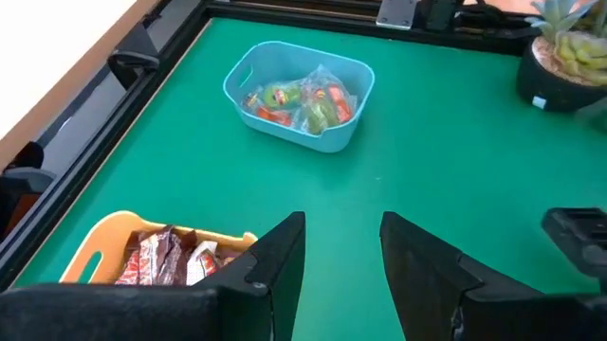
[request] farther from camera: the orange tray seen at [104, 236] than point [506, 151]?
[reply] Nope.
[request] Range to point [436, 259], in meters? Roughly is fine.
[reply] About 0.07 meters from the camera.
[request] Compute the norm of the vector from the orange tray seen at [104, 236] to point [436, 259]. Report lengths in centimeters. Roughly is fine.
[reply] 28 centimeters
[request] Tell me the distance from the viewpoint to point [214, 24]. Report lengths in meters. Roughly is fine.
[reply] 0.50 meters from the camera.
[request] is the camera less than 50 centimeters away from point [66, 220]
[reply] Yep.
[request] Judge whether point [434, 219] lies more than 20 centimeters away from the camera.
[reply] Yep.
